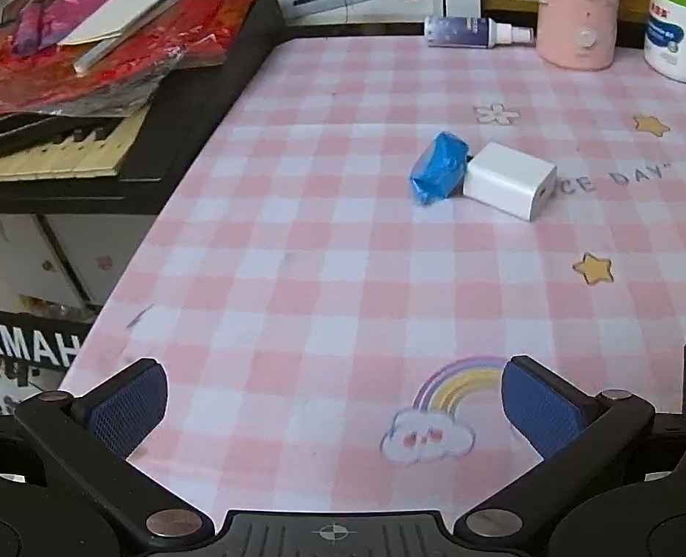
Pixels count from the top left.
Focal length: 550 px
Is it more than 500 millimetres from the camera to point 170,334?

No

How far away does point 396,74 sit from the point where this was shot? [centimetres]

Around 52 centimetres

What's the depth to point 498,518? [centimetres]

Around 6 centimetres

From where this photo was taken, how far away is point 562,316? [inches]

Around 12 inches

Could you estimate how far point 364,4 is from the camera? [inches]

Around 27 inches

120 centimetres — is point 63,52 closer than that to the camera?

Yes

